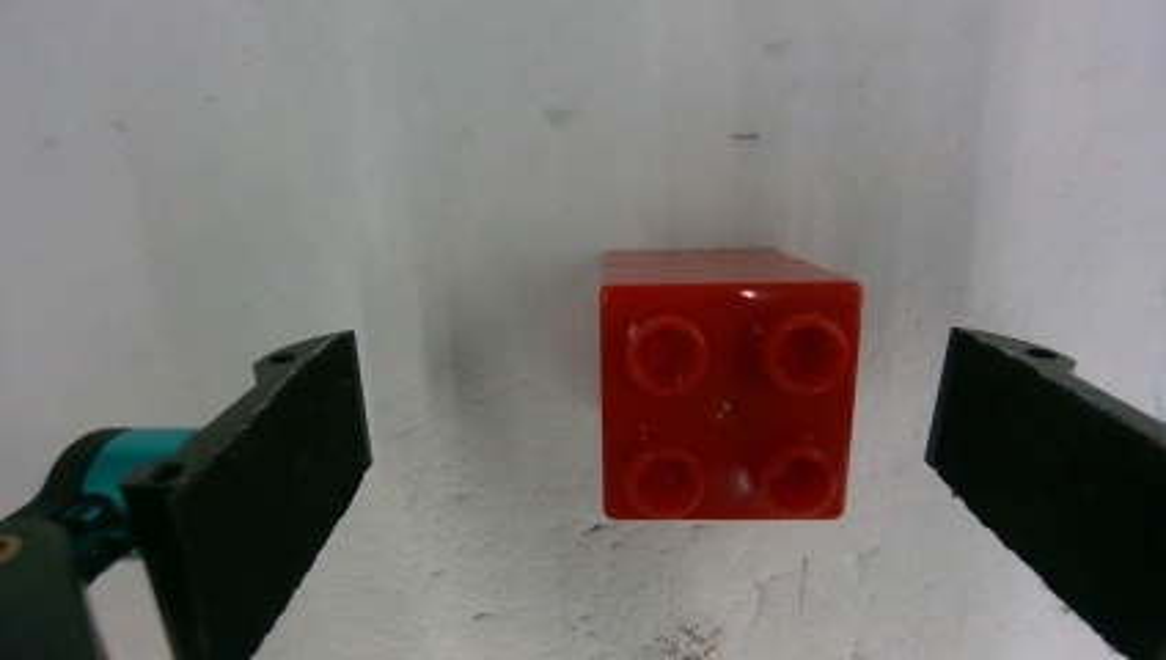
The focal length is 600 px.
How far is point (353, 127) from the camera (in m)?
0.107
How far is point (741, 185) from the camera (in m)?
0.106
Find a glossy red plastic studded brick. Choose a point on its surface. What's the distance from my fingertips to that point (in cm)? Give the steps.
Where the fingertips would meet: pixel (628, 375), depth ≈ 11.2 cm
Glossy red plastic studded brick: pixel (730, 323), depth ≈ 7.0 cm
Forward = object depth - fingertip depth = 7.0 - 11.2 = -4.2 cm
Right of the fingertips ≈ 0.9 cm
Down from the fingertips ≈ -0.9 cm
Straight-line distance = √(forward² + right² + down²) = √((-4.2)² + 0.9² + (-0.9)²) = 4.4 cm
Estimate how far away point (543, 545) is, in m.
0.124
